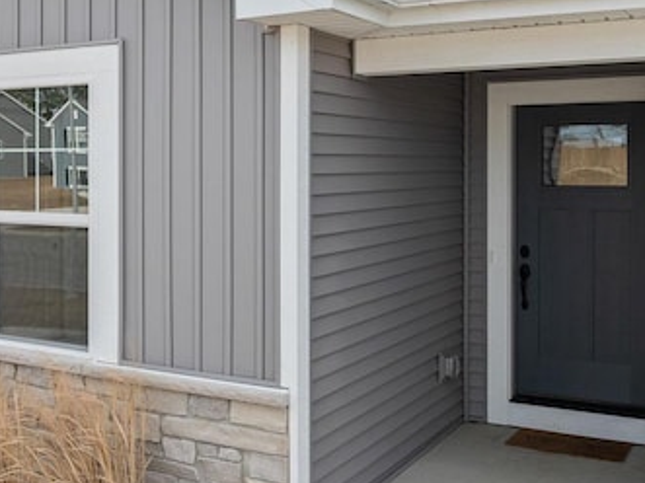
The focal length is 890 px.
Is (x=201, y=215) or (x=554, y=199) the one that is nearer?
(x=201, y=215)

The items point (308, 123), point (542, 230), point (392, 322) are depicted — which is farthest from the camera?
point (542, 230)

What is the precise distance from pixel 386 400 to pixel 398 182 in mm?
1171

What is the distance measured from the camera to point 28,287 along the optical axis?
4751 millimetres

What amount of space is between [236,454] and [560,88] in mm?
2976

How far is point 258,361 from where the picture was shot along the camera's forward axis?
4052mm

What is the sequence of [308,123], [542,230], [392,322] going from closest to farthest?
1. [308,123]
2. [392,322]
3. [542,230]

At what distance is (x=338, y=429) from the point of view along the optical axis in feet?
14.3

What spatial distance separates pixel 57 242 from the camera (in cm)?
460

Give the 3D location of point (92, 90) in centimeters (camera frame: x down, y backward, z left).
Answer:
(-75, -435, 115)

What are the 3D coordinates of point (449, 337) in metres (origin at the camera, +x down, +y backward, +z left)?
(0.59, -5.73, -0.78)

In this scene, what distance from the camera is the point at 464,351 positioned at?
5.97 m

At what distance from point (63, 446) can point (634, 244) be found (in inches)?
139

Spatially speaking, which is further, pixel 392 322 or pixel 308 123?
pixel 392 322

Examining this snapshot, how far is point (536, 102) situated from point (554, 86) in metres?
0.15

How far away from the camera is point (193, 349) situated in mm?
4226

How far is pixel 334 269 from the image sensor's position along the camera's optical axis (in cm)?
426

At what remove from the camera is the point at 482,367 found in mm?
5960

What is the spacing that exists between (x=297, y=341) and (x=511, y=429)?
7.93 feet

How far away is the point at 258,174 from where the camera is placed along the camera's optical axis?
13.1 feet

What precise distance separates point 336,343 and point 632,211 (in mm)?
2295

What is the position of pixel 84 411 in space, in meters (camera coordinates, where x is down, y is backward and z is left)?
(0.79, -4.11, 1.10)

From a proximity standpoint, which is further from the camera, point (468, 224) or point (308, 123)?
point (468, 224)
